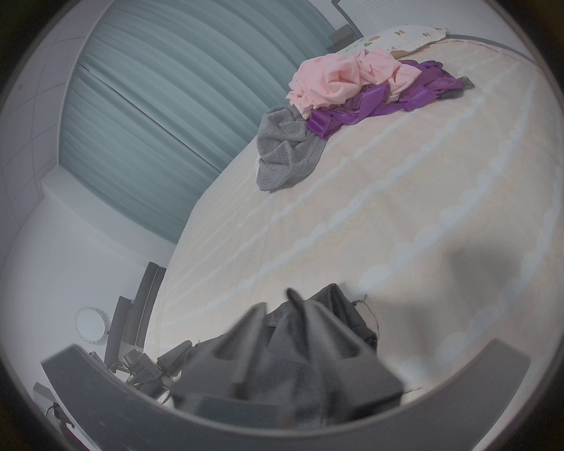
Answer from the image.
From the camera's viewpoint, the closer of the surface at (x=409, y=269) and the surface at (x=243, y=112) is the surface at (x=409, y=269).
The estimated depth of the surface at (x=382, y=226) from the camera is 0.123 metres.
Relative to the camera, the surface at (x=158, y=208) sits at a depth of 1.707 metres.
A straight line from the surface at (x=214, y=153) to the surface at (x=158, y=208) would be 1.169 metres long.
